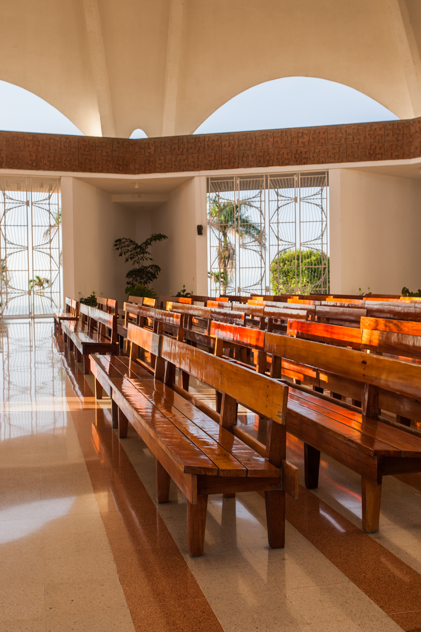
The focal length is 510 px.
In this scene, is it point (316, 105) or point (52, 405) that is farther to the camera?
point (316, 105)

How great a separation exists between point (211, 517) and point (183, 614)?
0.71 meters

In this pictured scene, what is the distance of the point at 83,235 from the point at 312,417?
458 inches

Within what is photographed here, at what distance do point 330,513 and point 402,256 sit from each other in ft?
37.6

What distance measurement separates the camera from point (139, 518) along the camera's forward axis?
2.26m

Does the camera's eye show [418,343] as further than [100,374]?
No

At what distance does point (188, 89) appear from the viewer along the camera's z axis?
1401cm

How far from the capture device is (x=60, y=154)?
12180 mm

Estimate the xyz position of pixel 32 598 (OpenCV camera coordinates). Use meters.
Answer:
(-0.58, 0.92, 1.68)

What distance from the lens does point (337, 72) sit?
13.4m

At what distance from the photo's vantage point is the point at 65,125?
1445 centimetres

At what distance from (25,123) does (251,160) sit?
6.74 meters

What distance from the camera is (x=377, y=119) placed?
1386 cm

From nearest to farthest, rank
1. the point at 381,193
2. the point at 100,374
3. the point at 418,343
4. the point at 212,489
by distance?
the point at 212,489 → the point at 418,343 → the point at 100,374 → the point at 381,193

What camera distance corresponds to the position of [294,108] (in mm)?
14586

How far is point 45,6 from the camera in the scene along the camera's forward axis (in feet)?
42.0

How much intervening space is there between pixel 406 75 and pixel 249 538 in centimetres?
1309

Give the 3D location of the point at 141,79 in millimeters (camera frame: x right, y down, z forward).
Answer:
(-1896, -6435, 14023)

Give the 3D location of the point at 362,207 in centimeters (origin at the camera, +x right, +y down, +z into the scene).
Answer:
(356, -253, 1203)

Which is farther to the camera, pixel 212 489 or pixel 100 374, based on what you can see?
pixel 100 374

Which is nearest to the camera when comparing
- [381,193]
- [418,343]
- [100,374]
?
[418,343]

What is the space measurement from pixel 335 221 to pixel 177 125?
5.43 m

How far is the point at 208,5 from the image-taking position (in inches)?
511
